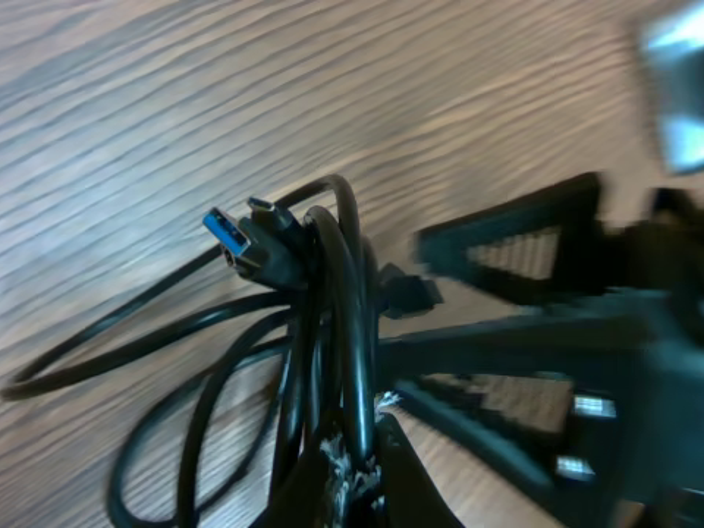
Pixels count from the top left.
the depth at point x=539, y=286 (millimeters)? 197 mm
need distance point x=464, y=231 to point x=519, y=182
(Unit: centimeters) 18.9 cm
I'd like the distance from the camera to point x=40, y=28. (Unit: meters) 0.228 m
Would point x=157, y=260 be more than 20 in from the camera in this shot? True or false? false
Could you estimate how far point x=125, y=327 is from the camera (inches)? 9.2 in
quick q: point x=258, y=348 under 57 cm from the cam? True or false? true
